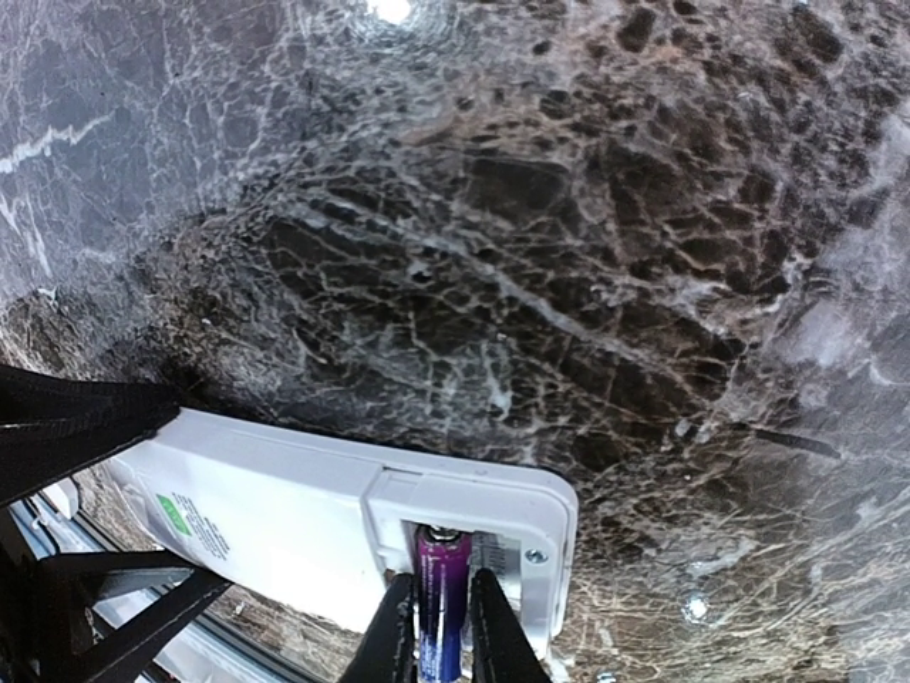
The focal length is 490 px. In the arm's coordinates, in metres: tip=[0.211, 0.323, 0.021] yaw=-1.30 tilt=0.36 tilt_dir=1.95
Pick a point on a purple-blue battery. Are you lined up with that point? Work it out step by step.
Purple-blue battery: pixel (444, 551)
Where the gripper would land: (460, 552)
Gap right in the image ≈ 0.002 m
Gap up in the image ≈ 0.018 m
Image right, in the arm's axes = (cos(yaw), sin(yaw)) = (cos(-1.30), sin(-1.30)) = (0.267, -0.964)
Image up, in the arm's axes = (-sin(yaw), cos(yaw)) = (0.964, 0.267)
Move = gap right × image right + gap up × image up = 0.002 × (0.267, -0.964) + 0.018 × (0.964, 0.267) = (0.018, 0.003) m
New position = tip + move = (0.211, 0.323) + (0.018, 0.003) = (0.229, 0.326) m
Length of the move = √(0.018² + 0.003²) = 0.018 m
Lined up (within 0.02 m)? 0.018 < 0.02, so yes
